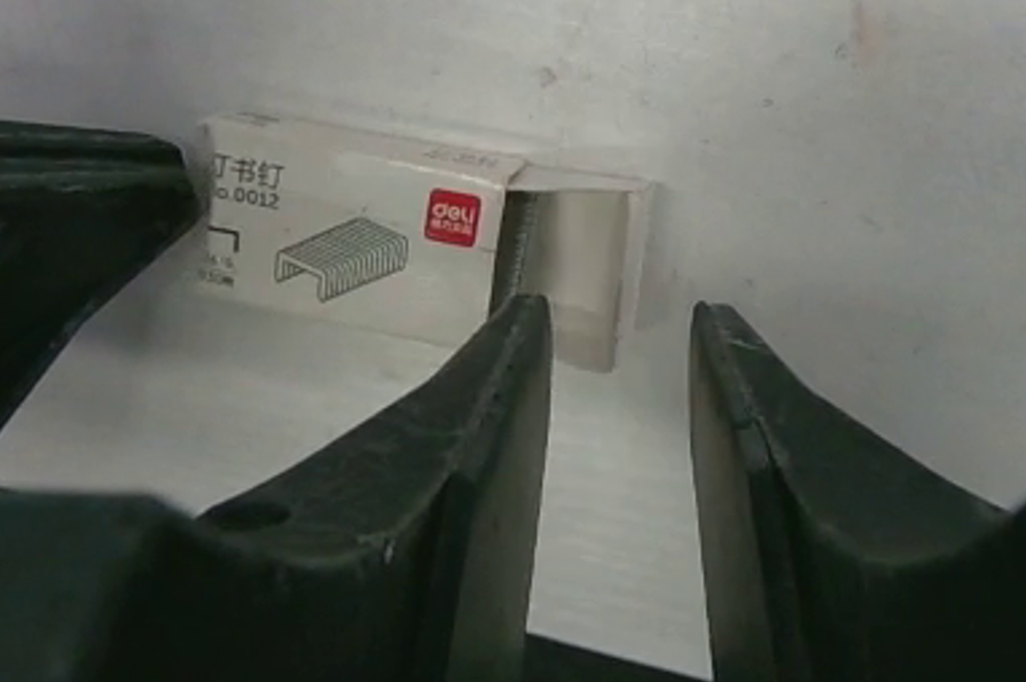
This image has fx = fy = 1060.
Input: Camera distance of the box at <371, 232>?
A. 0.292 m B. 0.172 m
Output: B.
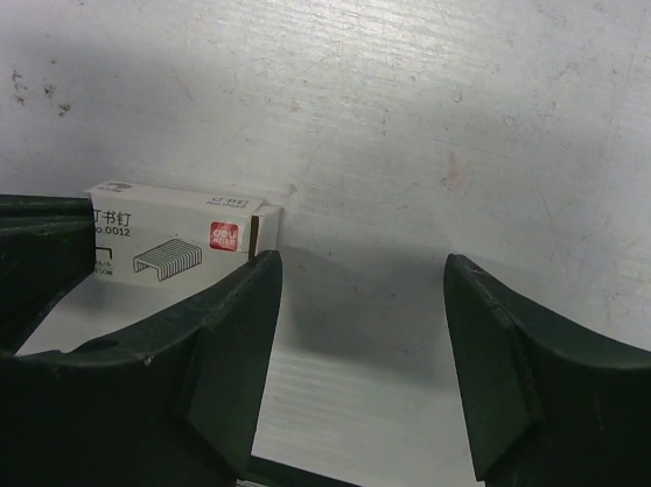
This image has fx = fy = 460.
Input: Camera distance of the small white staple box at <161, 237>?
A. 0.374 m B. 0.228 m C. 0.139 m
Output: C.
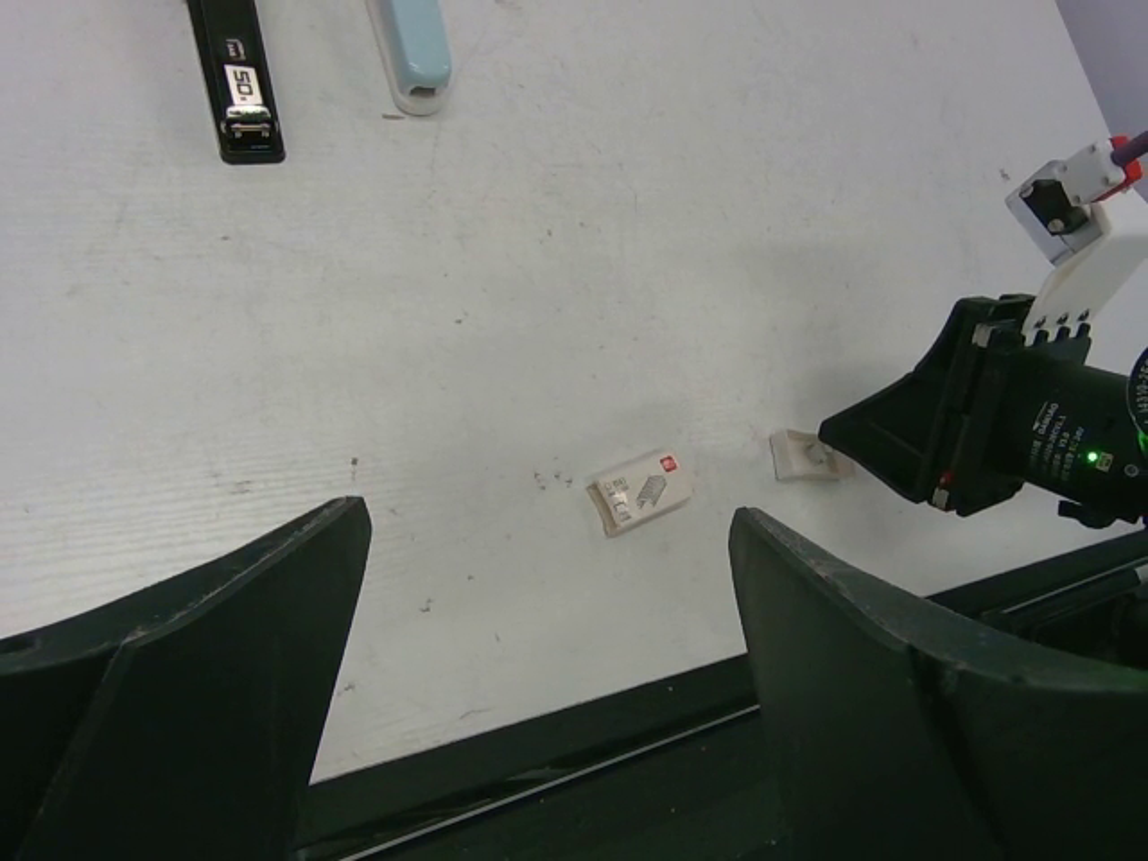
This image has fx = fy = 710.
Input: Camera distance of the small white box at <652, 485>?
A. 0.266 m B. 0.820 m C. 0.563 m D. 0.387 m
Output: D.
